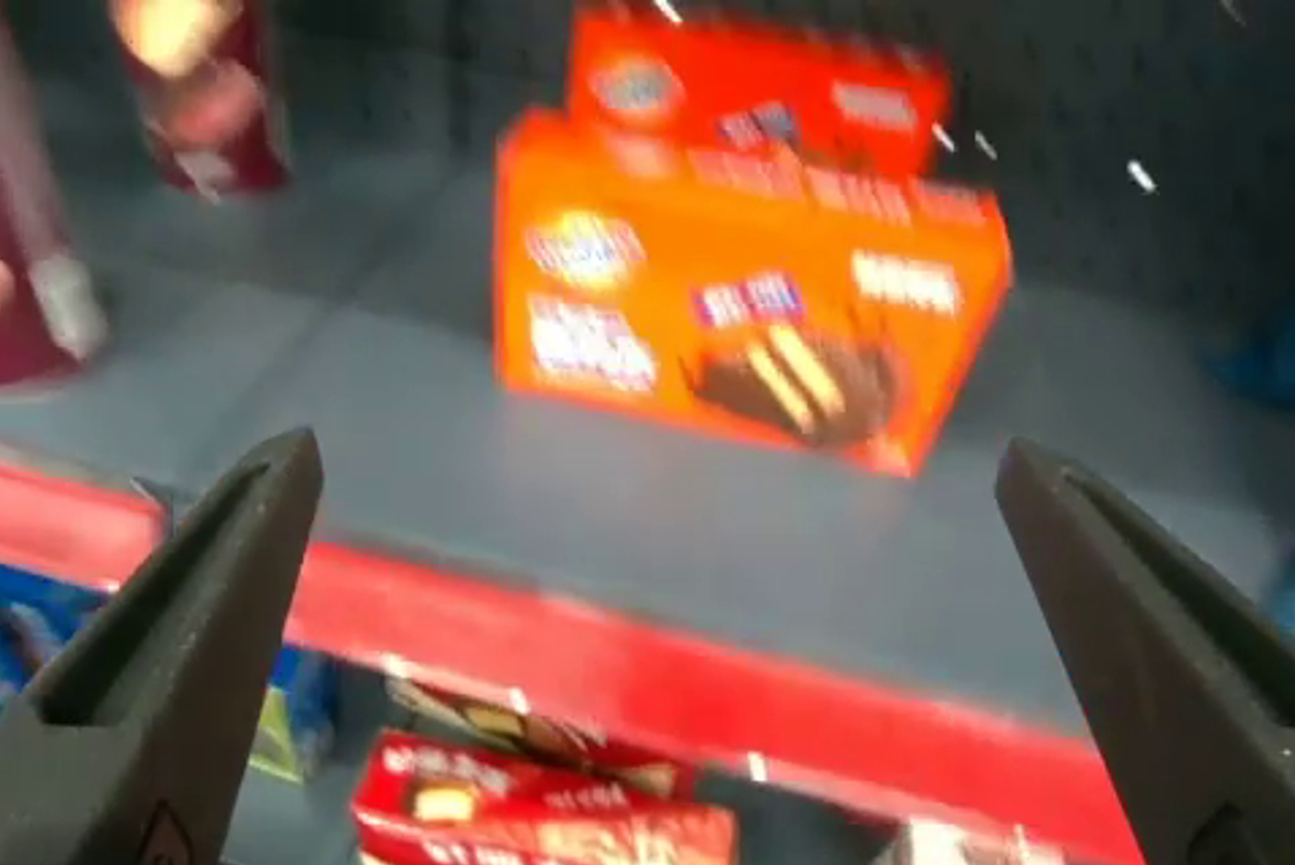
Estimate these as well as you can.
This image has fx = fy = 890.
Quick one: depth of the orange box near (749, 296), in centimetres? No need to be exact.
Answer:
33 cm or so.
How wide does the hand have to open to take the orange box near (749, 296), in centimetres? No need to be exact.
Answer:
I'd estimate 11 cm.
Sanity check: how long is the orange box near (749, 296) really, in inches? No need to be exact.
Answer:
Estimated 7 in.
